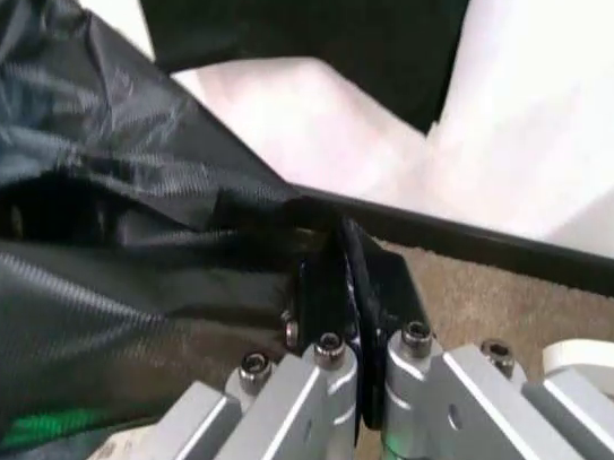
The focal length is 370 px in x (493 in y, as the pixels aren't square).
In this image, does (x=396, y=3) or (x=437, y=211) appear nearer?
(x=396, y=3)

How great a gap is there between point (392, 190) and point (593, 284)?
28.2cm

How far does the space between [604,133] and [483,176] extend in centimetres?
11.5

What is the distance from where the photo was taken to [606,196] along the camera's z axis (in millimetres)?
406

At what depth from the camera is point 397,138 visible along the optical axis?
42.6 cm

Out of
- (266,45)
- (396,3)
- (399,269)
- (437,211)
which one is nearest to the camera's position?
(399,269)

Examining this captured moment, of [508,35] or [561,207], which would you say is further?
[561,207]

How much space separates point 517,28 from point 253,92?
0.272 metres

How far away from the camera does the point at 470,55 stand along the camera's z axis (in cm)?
35.0

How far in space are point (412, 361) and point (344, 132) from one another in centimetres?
37.0

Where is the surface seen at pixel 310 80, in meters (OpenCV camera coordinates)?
(0.002, -0.122, 0.405)

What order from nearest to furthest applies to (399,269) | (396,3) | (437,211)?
(399,269), (396,3), (437,211)

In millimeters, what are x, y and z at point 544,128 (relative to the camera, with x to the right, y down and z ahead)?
(242, -78, 375)

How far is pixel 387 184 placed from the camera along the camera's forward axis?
1.557ft

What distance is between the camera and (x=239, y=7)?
35.0cm

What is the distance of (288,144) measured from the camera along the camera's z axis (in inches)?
18.56

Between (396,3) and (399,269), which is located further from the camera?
(396,3)

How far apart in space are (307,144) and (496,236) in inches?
10.42

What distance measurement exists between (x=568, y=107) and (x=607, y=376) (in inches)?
9.19

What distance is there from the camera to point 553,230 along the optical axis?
1.487 ft

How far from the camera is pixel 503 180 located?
427 millimetres

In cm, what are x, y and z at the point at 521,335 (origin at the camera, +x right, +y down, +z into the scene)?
(27.1, 10.0, 45.9)

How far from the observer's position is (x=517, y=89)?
0.357m
